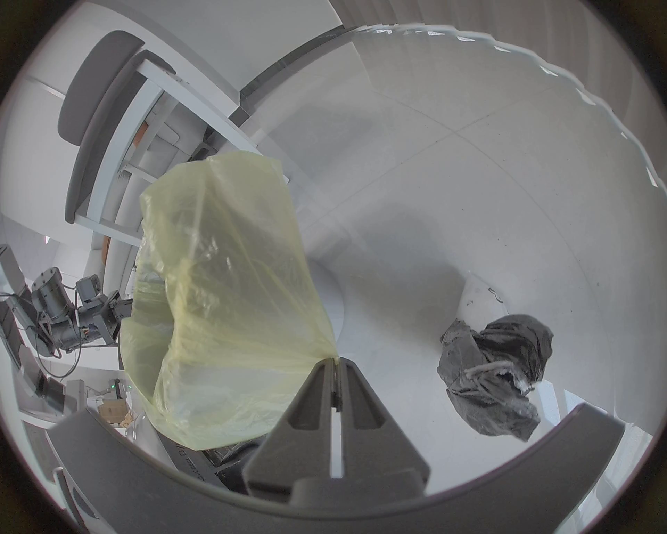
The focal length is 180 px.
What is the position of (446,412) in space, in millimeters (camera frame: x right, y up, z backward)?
(155, -197, -178)

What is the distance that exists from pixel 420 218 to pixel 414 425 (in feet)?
1.020

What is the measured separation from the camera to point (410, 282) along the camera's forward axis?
0.250 meters

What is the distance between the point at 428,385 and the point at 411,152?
1.285ft

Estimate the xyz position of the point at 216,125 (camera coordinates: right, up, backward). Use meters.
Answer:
(-0.226, 0.274, -0.253)

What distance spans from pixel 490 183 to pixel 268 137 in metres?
0.732

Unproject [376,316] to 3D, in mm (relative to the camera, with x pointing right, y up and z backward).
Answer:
(64, -73, -261)

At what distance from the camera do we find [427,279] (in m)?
0.239

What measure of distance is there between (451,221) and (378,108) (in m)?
0.369

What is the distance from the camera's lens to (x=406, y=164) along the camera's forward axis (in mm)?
294

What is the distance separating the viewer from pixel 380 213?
0.975 ft

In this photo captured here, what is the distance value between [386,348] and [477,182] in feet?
0.989

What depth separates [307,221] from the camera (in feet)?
1.207

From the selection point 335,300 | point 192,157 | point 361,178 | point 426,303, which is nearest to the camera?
point 426,303

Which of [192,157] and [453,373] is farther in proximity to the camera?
[192,157]

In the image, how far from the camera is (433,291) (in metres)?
0.232

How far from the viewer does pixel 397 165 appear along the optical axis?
0.992ft

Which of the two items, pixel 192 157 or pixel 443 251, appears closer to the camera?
pixel 443 251

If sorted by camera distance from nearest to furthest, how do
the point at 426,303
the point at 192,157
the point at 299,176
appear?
1. the point at 426,303
2. the point at 299,176
3. the point at 192,157

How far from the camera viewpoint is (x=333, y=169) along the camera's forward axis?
37.4cm

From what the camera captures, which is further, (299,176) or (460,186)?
(299,176)

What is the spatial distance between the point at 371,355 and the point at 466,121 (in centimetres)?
48.0

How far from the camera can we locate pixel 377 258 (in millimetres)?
282
